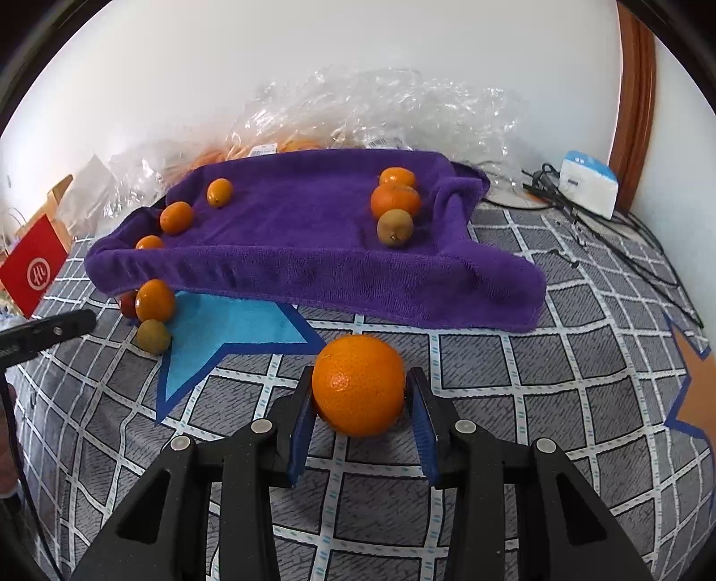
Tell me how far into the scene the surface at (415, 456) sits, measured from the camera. 0.104m
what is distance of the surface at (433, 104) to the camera 0.295m
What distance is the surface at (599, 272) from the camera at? 0.176m
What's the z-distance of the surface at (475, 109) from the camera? 0.279m
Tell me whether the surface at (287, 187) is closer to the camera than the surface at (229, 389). No
